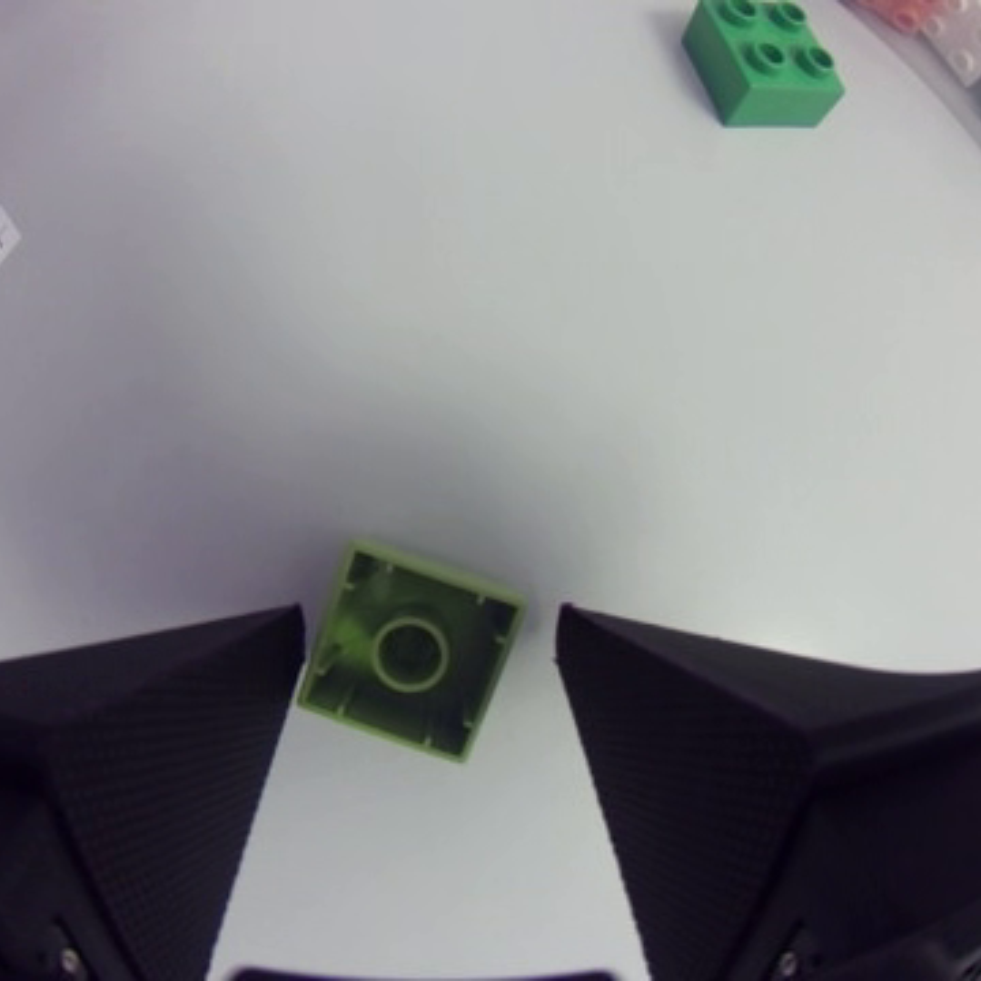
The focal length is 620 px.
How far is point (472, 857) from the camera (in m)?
0.119
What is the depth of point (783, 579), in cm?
12.1
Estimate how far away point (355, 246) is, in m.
0.130
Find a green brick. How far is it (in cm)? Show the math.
Location: (418, 630)
Edges: (325, 620), (498, 679)
Size in pixels = sqrt((498 - 325)^2 + (679 - 620)^2) = 183 px
Physical size: about 3.1 cm
Distance from the camera = focal length * physical size / size in pixels = 620 * 3.1 / 183 = 10.5 cm
